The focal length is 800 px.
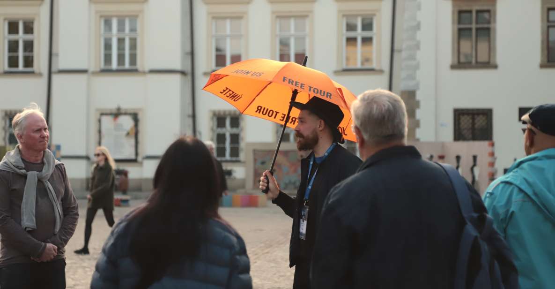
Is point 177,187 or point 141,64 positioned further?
point 141,64

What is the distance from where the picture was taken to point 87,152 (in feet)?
90.8

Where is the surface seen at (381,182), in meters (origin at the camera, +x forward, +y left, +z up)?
(3.08, -0.40, -0.15)

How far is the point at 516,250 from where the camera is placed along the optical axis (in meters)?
3.79

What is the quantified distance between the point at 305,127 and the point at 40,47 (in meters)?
24.8

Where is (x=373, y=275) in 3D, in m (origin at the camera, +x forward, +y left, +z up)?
(3.05, -0.37, -0.50)

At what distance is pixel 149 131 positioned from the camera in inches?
1077

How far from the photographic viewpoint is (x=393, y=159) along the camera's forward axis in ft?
10.4

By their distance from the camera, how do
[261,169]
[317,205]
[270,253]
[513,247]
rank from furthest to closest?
[261,169] → [270,253] → [317,205] → [513,247]

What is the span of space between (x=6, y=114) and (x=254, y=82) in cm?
2405

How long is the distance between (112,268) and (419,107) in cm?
2386

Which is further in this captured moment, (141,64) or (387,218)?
(141,64)

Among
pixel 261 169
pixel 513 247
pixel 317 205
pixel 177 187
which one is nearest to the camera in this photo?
pixel 177 187

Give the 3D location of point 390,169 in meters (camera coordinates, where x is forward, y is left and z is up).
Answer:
(3.13, -0.45, -0.10)

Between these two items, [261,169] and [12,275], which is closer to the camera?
[12,275]

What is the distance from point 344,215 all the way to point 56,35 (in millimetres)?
26266

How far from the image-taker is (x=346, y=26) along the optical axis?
1078 inches

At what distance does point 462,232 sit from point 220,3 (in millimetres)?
25241

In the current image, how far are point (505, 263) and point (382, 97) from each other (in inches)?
33.7

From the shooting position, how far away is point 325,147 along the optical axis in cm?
483

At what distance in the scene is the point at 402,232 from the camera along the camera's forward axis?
3.06 meters

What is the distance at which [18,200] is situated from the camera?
4898 mm

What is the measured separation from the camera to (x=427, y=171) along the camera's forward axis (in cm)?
315
